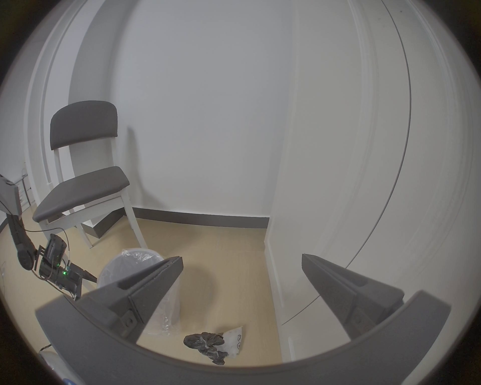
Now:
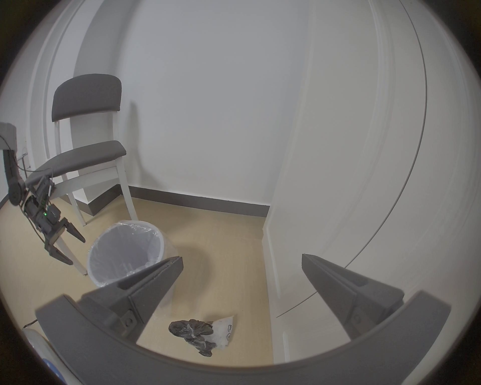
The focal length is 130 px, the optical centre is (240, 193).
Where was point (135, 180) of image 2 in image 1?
[137, 202]
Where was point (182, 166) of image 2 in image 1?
[181, 186]
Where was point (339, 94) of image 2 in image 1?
[323, 117]
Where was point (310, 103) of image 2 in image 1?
[298, 123]
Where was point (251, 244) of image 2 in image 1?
[254, 256]
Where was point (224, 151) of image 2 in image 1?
[221, 169]
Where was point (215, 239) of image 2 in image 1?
[219, 255]
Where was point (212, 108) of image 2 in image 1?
[206, 129]
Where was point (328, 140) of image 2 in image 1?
[315, 162]
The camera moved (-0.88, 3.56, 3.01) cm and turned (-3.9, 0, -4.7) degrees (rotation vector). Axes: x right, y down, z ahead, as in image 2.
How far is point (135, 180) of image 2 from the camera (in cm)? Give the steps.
In image 1: (137, 202)
Lens distortion: too large to triangulate
Estimated depth ≈ 73.8 cm
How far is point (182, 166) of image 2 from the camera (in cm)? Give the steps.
In image 1: (181, 186)
Lens distortion: small
Without the rotation = (181, 186) rotated by (3.9, 0, 4.7) degrees = (182, 172)
Disparity in y = 172 - 166 = 6 px, too small to triangulate
Estimated depth ≈ 69.3 cm
